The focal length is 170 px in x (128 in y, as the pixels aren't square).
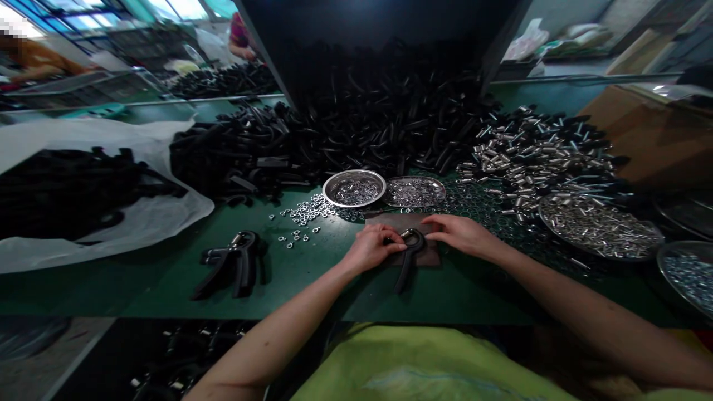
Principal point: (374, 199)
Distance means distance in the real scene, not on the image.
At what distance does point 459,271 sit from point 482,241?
5.25 inches

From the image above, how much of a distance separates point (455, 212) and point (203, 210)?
0.671m

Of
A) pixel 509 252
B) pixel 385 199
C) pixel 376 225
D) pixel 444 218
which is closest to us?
pixel 509 252

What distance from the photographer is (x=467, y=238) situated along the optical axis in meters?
0.260

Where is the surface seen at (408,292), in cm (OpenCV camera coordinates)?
(6.1, 22.3, 31.5)

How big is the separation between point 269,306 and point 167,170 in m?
0.545

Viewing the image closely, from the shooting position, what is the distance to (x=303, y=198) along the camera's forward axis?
500 mm

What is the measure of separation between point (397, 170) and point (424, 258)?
1.043 feet

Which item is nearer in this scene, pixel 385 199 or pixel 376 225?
pixel 376 225

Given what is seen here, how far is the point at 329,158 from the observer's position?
1.727 ft

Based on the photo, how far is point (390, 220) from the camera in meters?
0.408

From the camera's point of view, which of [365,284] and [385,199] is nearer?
[365,284]

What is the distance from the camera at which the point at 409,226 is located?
1.261 ft

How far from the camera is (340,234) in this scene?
1.339ft

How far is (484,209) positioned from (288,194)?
53.1 centimetres

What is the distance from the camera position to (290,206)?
19.08 inches

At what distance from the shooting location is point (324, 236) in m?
0.407

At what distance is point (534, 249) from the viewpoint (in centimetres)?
35.3

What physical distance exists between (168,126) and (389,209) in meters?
0.672

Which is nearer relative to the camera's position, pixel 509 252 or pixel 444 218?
pixel 509 252

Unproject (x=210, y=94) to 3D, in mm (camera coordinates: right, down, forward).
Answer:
(-1068, -912, 1128)

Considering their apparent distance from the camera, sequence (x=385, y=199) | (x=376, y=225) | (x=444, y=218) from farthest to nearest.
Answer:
(x=385, y=199) > (x=376, y=225) > (x=444, y=218)

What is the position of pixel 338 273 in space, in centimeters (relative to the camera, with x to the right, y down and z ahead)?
(-5.4, 14.3, 25.5)
